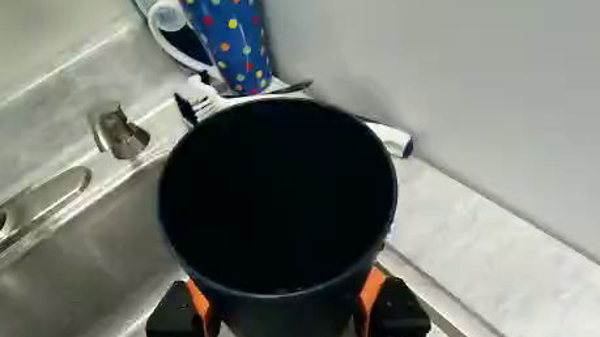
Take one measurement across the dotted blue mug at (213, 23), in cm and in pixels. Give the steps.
Real size ≈ 12.8 cm
Opposite edges: (153, 34), (262, 15)
Size in the image = √((262 - 153)² + (34 - 15)²) = 111 px
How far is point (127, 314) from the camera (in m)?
0.48
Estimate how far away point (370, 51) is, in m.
0.28
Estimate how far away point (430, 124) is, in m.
0.27
